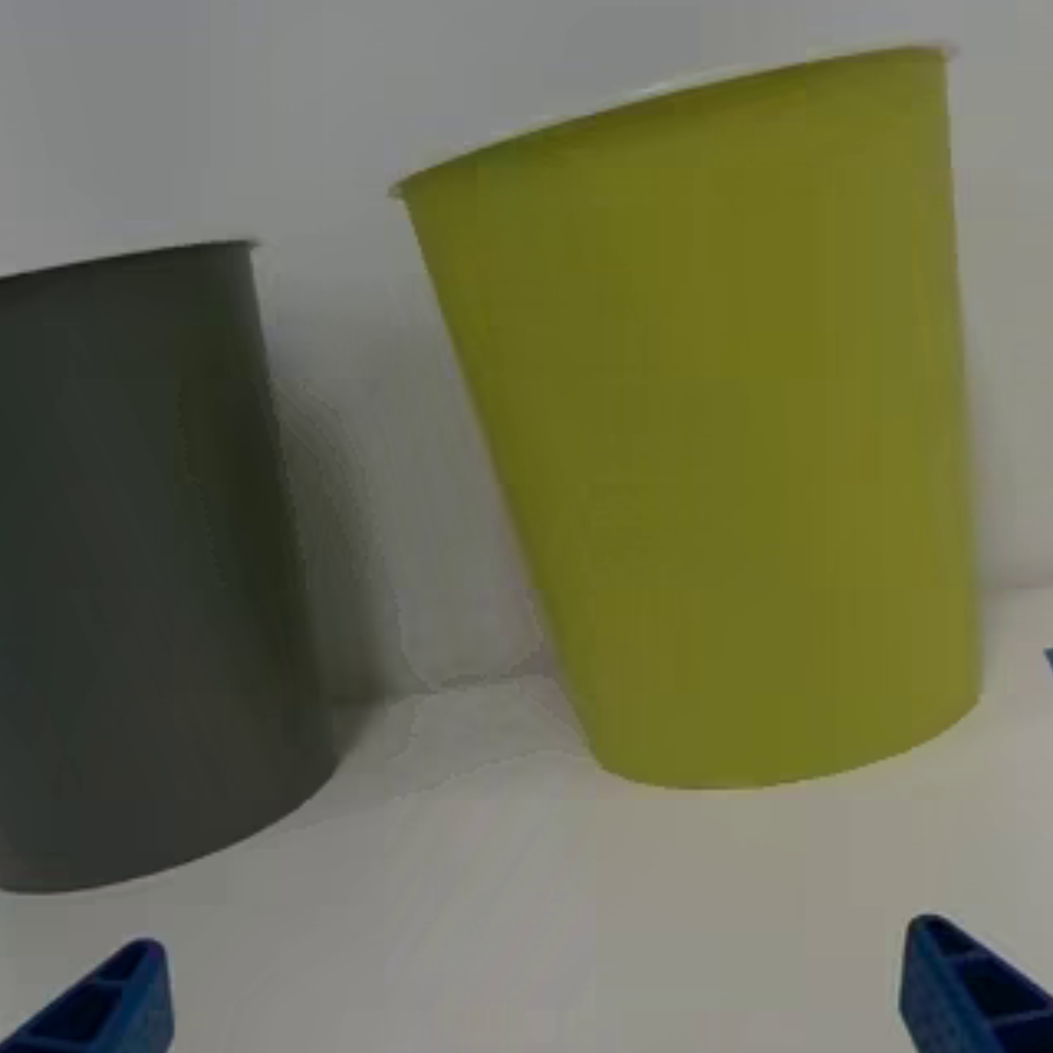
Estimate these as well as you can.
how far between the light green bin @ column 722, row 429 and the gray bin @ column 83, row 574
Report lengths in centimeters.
Close to 23.6 centimetres.
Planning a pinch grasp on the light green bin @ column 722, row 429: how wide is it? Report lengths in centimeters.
Best guess: 17.0 centimetres.
